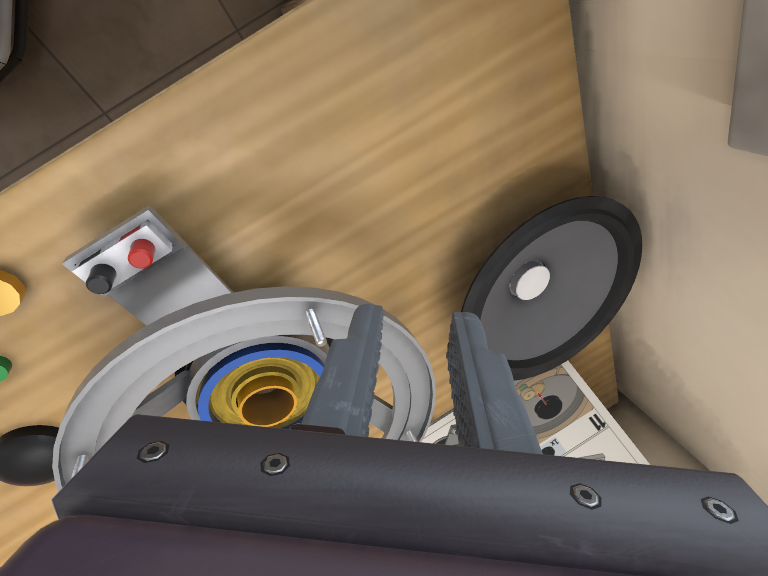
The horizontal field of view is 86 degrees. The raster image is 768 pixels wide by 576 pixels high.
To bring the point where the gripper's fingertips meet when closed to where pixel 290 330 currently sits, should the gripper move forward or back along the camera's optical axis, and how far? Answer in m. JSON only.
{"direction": "forward", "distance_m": 0.052}

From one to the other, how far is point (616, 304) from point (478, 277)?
0.167m

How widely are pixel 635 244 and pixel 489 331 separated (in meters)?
0.144

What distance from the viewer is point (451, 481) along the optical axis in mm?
66

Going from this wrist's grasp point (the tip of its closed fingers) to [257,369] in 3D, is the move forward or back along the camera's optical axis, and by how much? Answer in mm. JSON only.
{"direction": "forward", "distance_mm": 110}

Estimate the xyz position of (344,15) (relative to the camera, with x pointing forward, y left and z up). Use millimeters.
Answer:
(230, 22, 153)

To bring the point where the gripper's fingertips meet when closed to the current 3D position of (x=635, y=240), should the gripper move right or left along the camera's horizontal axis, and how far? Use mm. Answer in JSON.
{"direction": "right", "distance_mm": 201}

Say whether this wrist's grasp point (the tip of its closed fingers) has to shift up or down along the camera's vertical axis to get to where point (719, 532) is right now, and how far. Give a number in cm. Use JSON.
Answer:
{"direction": "down", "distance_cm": 1.9}

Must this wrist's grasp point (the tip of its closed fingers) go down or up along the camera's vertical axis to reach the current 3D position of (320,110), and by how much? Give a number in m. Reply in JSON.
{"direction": "up", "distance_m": 0.126}

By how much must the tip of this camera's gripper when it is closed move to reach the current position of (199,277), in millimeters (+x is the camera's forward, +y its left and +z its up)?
(82, 123, 23)

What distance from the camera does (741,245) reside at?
11.02 inches

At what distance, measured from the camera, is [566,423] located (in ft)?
1.419

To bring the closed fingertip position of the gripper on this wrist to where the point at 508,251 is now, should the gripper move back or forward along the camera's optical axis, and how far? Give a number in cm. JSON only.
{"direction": "forward", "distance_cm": 13.8}

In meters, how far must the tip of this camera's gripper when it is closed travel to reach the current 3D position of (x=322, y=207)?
0.152

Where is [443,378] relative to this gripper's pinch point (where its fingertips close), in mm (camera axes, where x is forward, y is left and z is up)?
(265, -50, -78)

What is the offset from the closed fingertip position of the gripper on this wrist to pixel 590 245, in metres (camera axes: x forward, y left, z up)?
(0.189, -0.165, 0.053)

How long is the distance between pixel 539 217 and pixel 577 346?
164 mm

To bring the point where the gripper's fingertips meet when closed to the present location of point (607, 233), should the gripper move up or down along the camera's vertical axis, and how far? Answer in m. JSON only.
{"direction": "up", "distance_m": 0.062}

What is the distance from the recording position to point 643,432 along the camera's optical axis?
0.565 m

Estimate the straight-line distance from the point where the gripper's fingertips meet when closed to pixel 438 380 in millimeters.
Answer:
280
